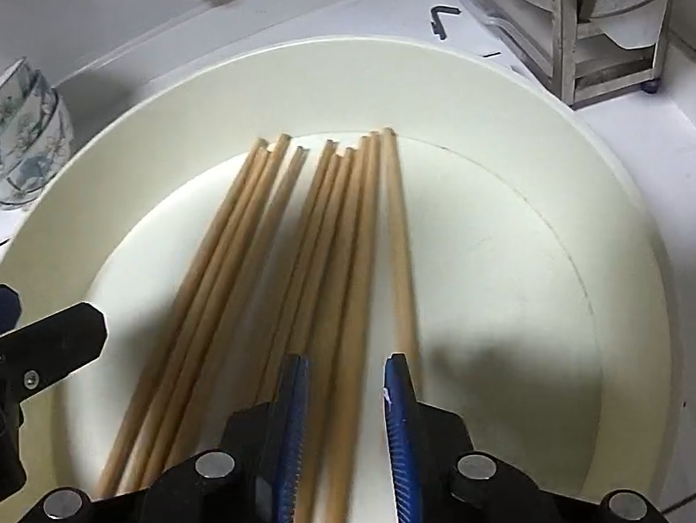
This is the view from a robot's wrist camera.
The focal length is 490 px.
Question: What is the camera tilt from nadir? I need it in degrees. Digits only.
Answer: 35

